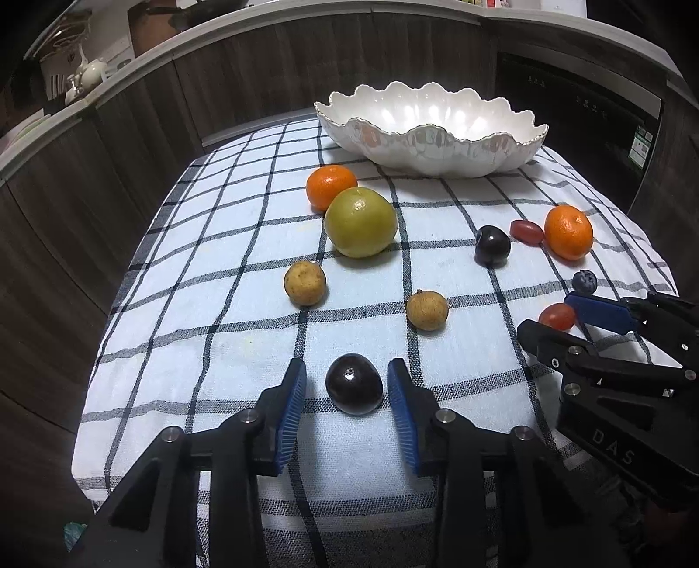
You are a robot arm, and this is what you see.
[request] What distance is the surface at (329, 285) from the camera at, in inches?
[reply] 6.8 inches
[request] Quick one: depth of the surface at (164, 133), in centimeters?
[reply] 59.2 centimeters
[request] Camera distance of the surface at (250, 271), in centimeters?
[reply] 19.0 centimeters
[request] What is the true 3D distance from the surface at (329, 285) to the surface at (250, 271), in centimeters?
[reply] 6.4 centimeters
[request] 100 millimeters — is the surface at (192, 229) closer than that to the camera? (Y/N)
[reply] N
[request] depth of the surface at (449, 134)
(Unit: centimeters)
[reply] 17.0 centimeters
